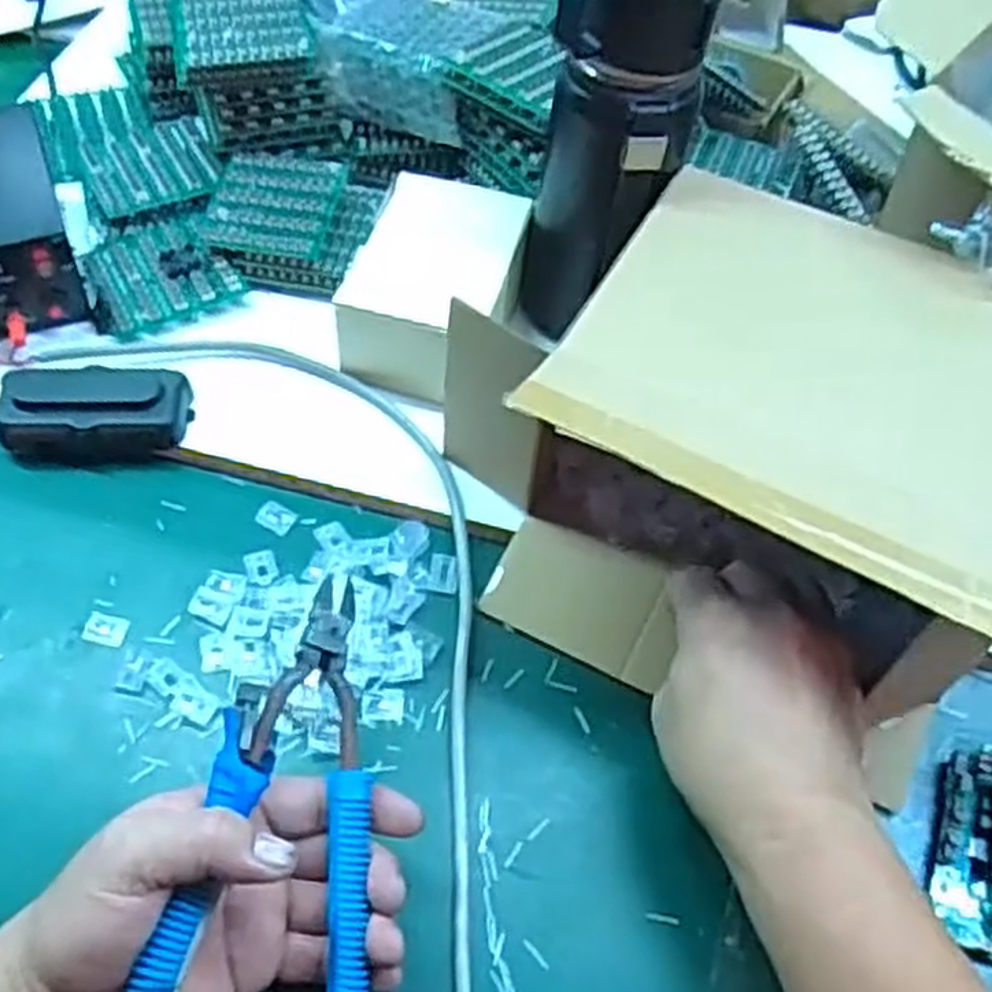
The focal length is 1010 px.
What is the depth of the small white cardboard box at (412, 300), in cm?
61.1
